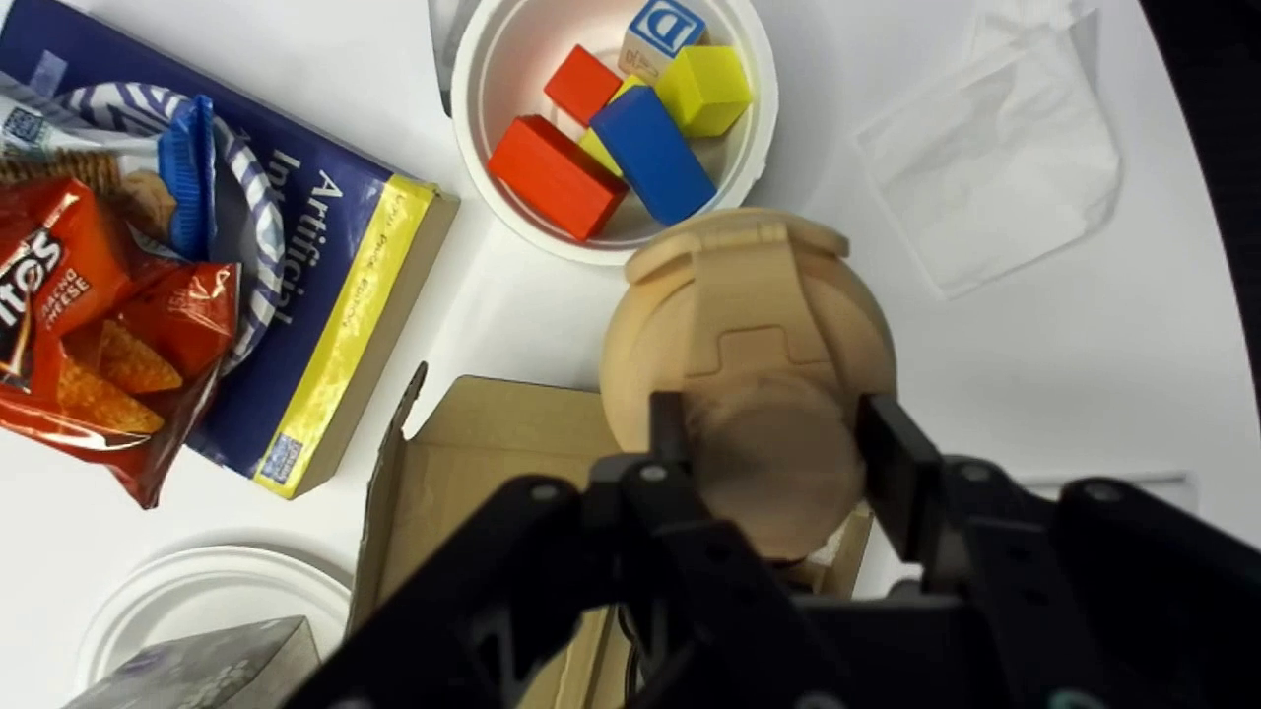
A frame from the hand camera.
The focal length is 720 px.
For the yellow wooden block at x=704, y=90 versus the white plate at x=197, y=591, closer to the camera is the yellow wooden block.
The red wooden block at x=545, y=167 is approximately 4cm in width.
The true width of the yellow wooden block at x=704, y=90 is 4cm.
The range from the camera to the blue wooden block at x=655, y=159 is 34cm.
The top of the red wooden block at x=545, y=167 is 7cm above the table.
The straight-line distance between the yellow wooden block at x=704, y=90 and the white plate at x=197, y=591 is 41cm.
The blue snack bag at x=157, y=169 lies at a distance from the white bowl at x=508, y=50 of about 17cm.
